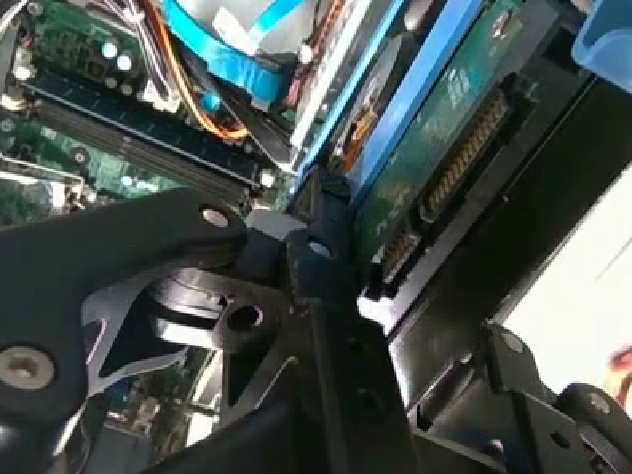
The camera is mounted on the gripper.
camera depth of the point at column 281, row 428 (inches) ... 3.1
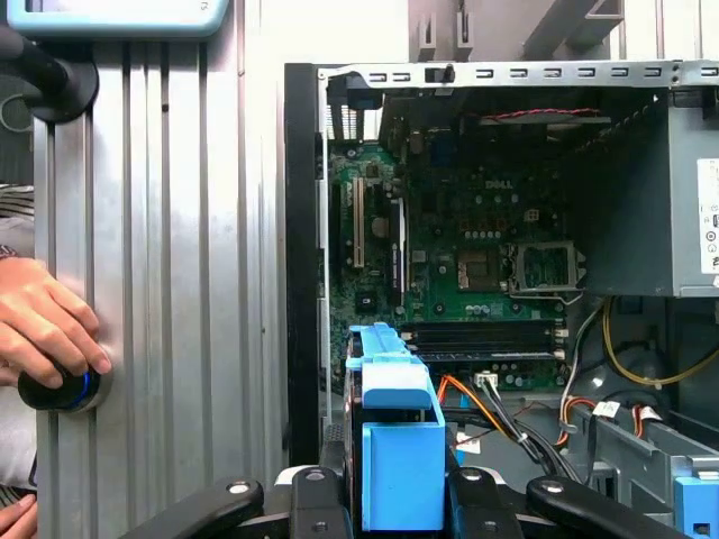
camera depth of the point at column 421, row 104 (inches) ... 13.2
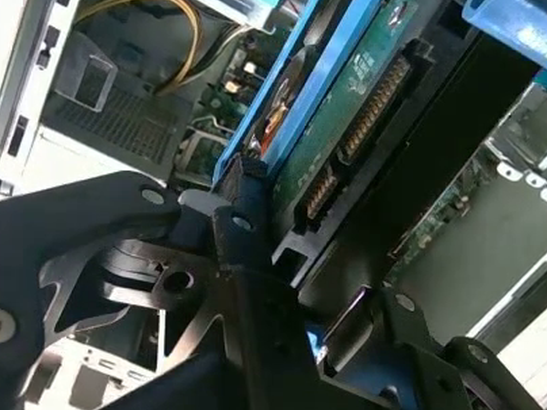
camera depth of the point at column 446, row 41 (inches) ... 4.2
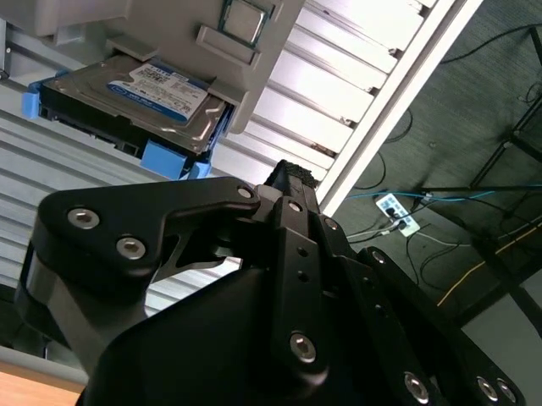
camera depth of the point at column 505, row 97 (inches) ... 45.0
